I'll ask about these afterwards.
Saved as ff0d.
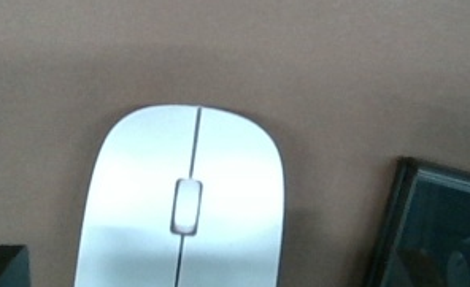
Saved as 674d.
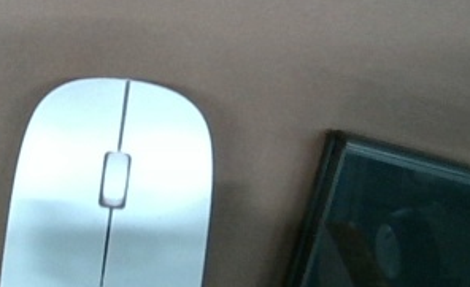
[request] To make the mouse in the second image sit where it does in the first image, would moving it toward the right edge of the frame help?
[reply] Yes
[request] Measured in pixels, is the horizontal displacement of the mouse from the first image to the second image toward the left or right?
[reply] Left
